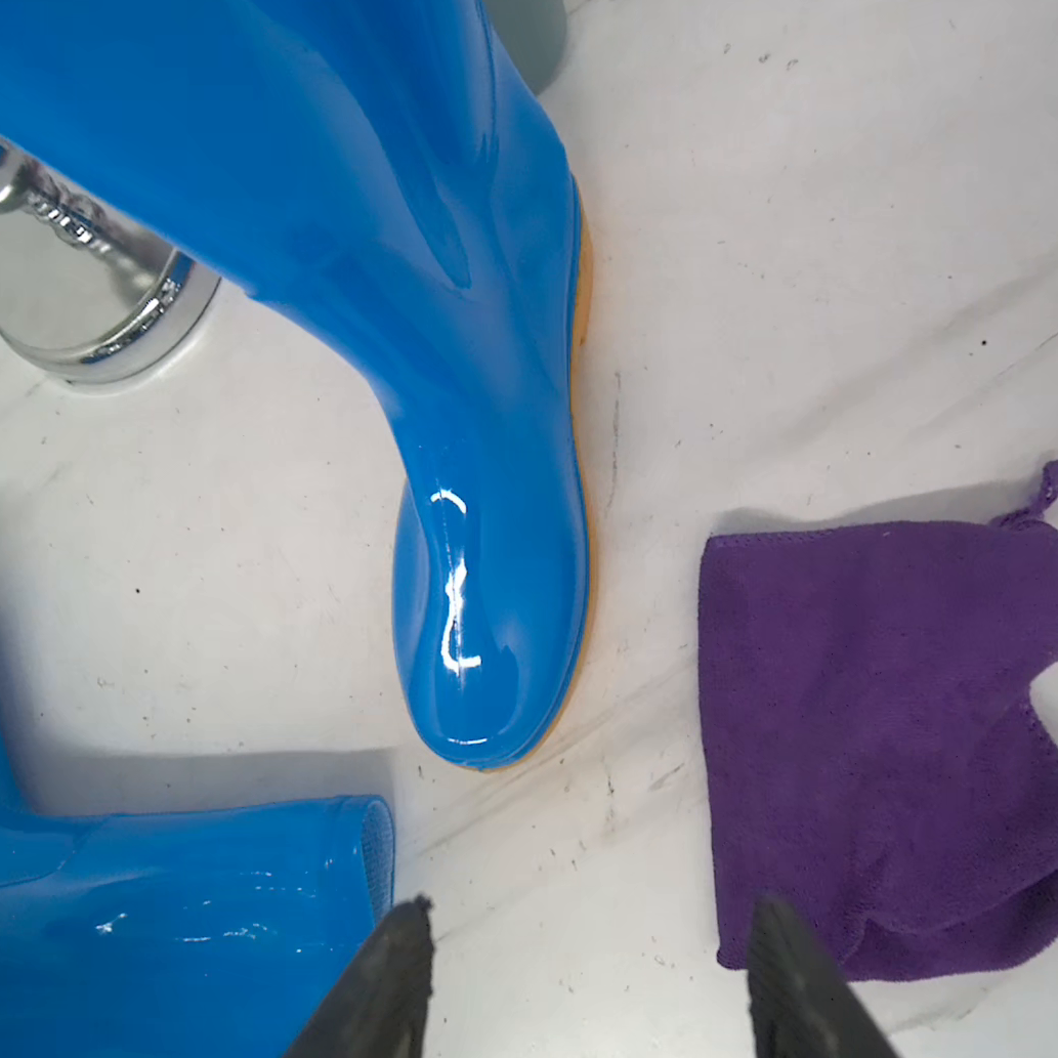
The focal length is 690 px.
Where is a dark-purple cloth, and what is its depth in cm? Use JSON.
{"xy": [903, 804], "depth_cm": 23.1}
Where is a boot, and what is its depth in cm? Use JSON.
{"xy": [23, 988], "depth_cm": 29.3}
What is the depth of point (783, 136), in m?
0.310
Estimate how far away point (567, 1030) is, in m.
0.267
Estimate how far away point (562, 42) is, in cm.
33.2
